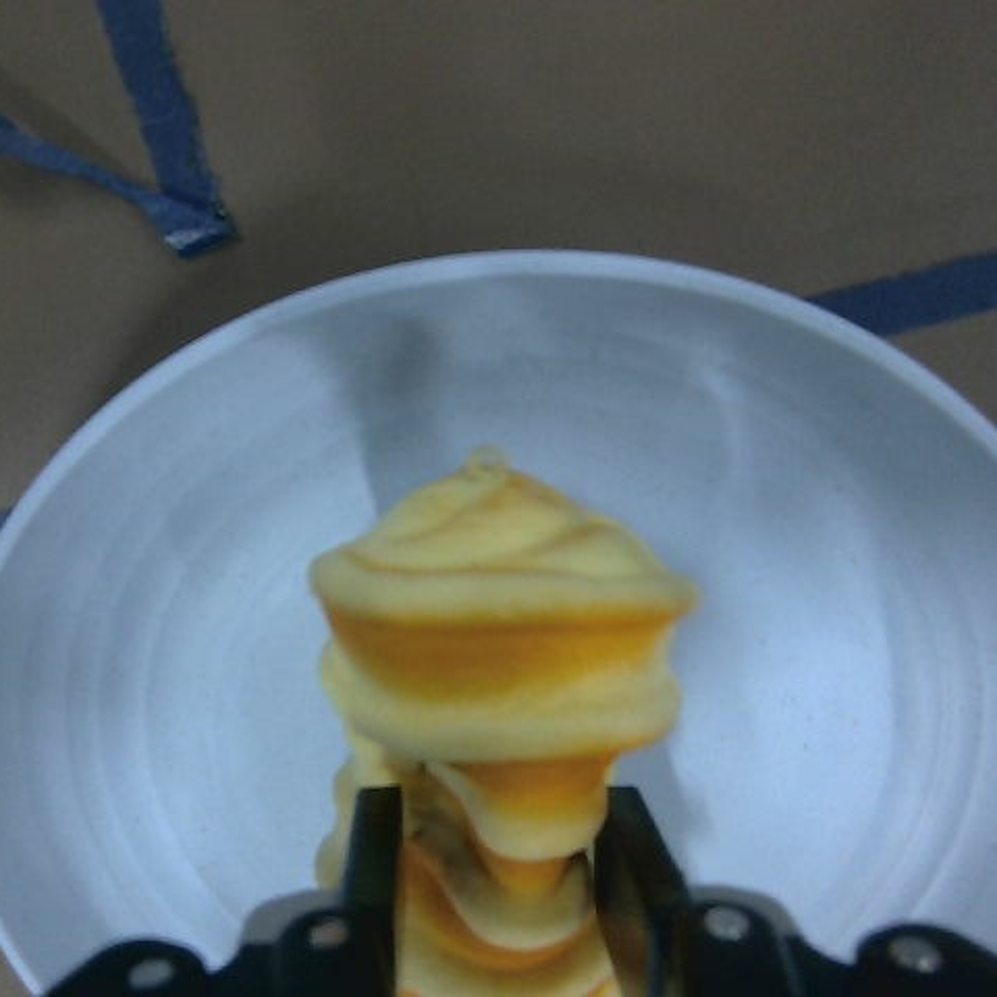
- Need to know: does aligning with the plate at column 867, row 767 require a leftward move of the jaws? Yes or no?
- No.
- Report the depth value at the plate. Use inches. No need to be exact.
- Maybe 7 inches.
